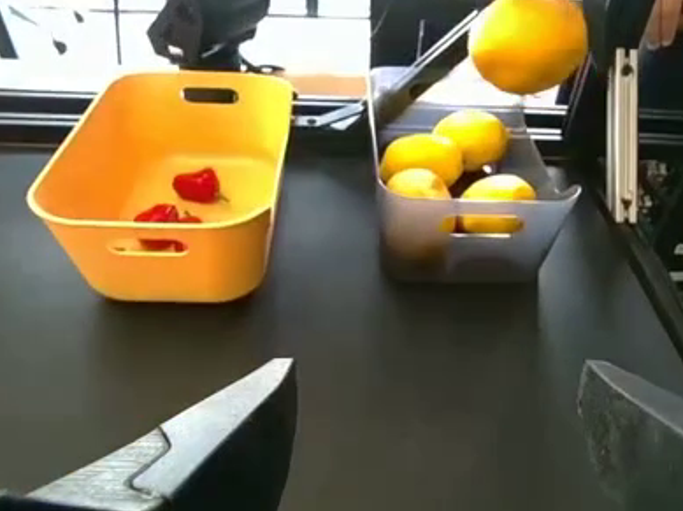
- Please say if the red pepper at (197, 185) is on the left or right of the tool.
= left
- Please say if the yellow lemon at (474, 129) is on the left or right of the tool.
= right
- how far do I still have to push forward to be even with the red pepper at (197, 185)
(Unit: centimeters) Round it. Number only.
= 35
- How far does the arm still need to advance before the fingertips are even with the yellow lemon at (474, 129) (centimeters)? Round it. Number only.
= 39
